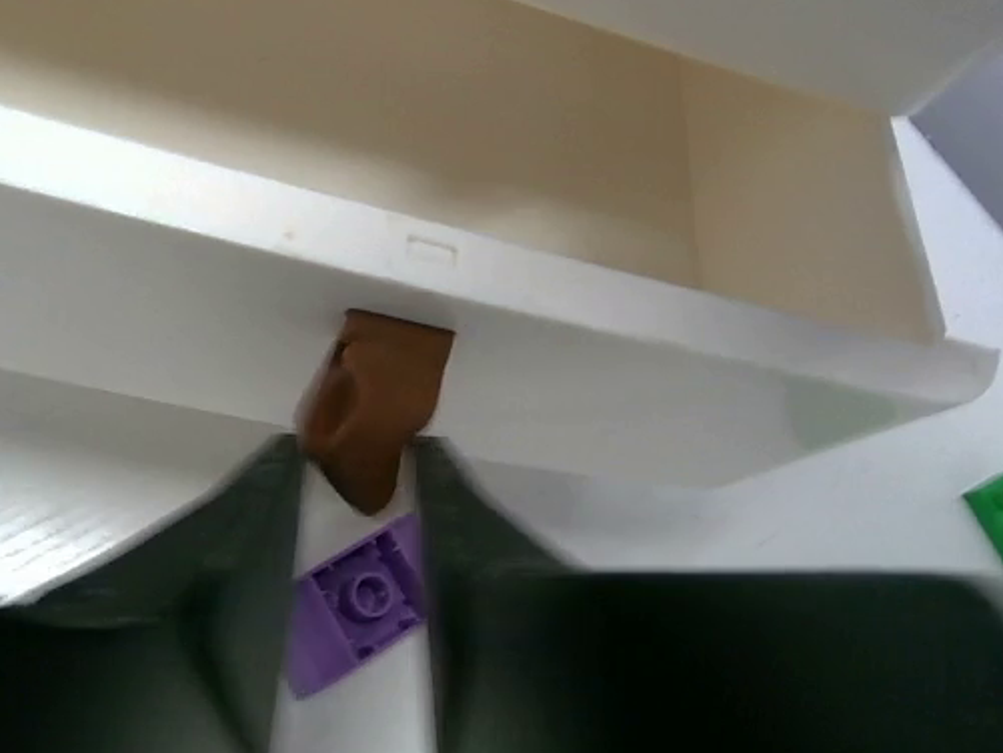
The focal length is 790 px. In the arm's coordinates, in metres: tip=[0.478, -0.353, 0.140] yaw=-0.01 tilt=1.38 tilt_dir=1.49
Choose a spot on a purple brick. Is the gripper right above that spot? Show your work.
Purple brick: at (357, 601)
Spot straight below the gripper: (357, 452)
Error right in the image ≈ 0.031 m
Error up in the image ≈ -0.008 m
Image right, in the arm's axes = (cos(yaw), sin(yaw)) = (cos(-0.01), sin(-0.01)) = (1.000, -0.010)
Image up, in the arm's axes = (-sin(yaw), cos(yaw)) = (0.010, 1.000)
Move = error right × image right + error up × image up = 0.031 × (1.000, -0.010) + (-0.008) × (0.010, 1.000) = (0.031, -0.008) m
Goal = tip + move = (0.478, -0.353) + (0.031, -0.008) = (0.509, -0.361) m
Length of the move = √(0.031² + (-0.008)²) = 0.032 m
Lined up (within 0.02 m)? 0.032 ≥ 0.02, so no
